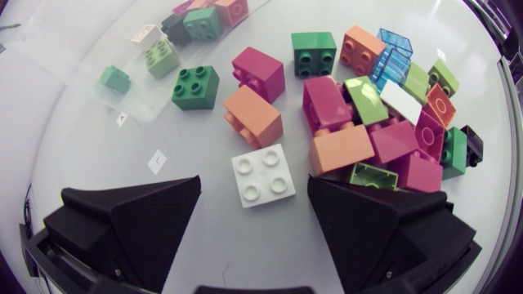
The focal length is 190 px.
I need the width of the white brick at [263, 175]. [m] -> 0.032 m
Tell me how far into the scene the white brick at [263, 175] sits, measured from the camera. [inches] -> 4.1 in
